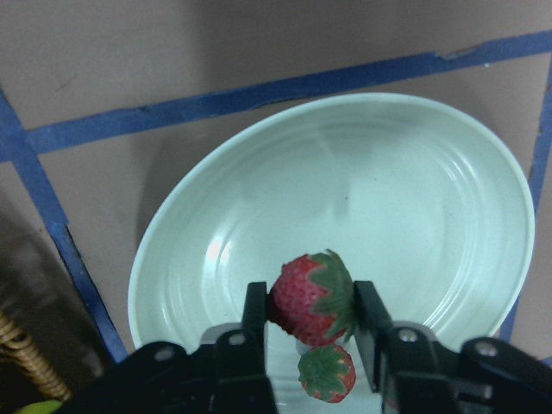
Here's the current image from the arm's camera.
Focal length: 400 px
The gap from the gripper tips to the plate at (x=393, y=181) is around 70 mm.
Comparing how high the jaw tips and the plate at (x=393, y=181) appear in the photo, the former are lower.
